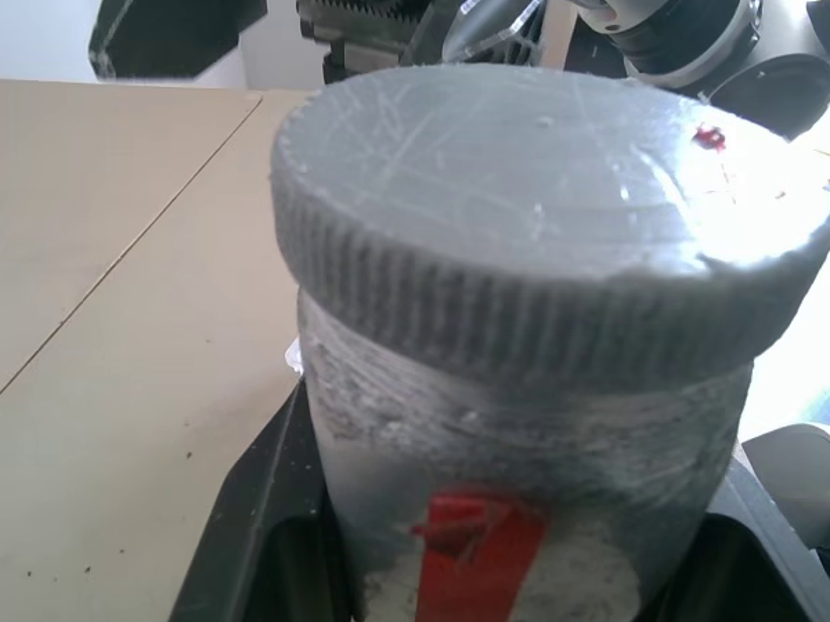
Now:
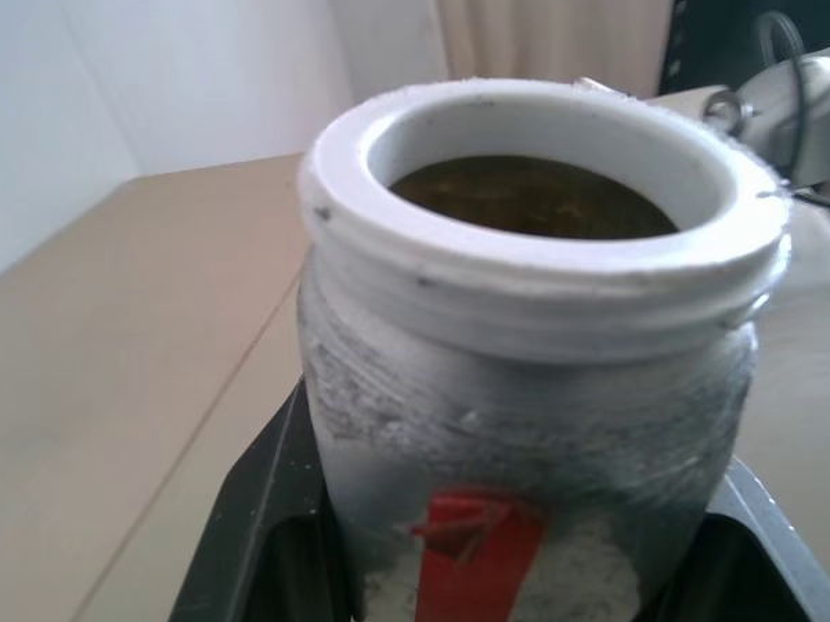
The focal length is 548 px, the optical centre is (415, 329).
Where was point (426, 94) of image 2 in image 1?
moved
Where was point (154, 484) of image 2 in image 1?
out of view
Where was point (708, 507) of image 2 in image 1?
on the gripper
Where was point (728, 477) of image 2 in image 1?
on the gripper
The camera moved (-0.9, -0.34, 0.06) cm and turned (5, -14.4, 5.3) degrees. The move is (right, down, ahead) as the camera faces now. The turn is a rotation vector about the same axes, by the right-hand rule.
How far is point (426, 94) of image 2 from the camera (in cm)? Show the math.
In image 1: it moved, so can't triangulate
Estimated depth: about 6.1 cm
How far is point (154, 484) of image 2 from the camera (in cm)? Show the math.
In image 1: out of view, so can't triangulate
Estimated depth: about 30.6 cm
